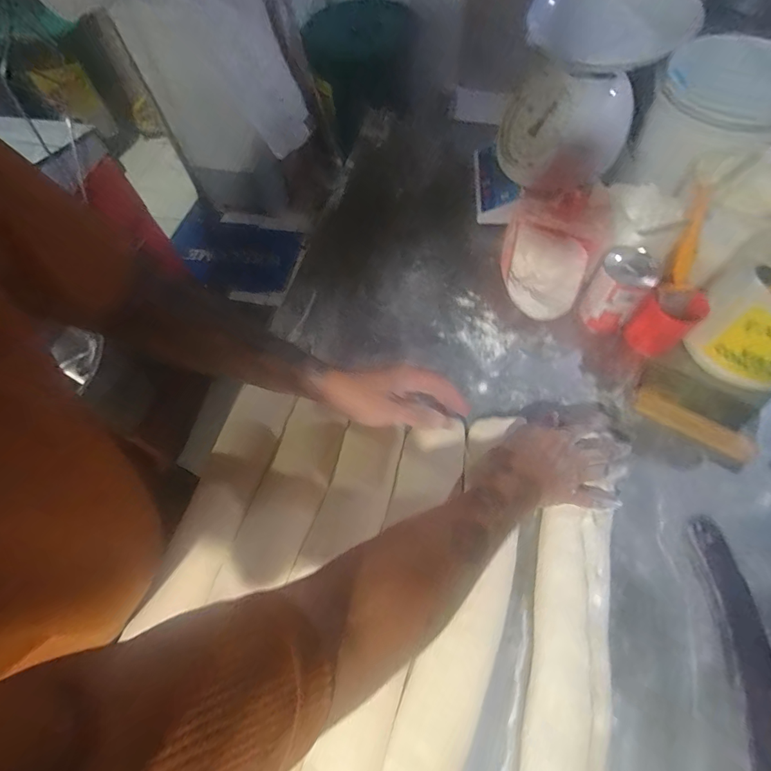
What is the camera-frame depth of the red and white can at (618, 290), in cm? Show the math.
Opposite edges: (646, 252), (583, 326)
Actual size across the view ≈ 14.0 cm
Apparent size = √((646 - 583)² + (326 - 252)²) = 97 px
Focal length ≈ 400 px
Depth = focal length · actual size / apparent size = 400 · 14.0 / 97 = 57.7 cm
